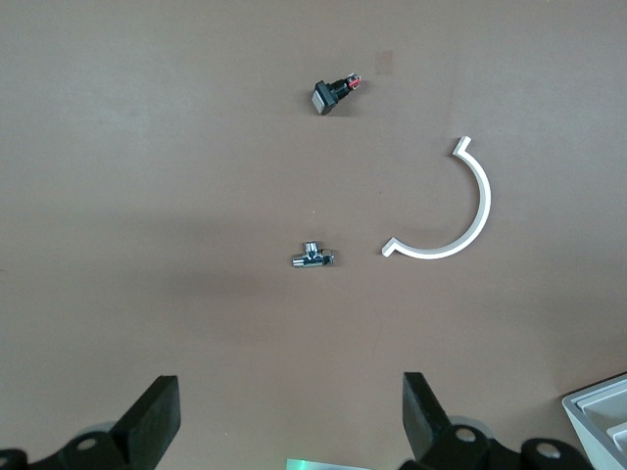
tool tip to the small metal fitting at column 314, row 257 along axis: 388 millimeters
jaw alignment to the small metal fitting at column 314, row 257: right 7 millimeters, up 2 millimeters
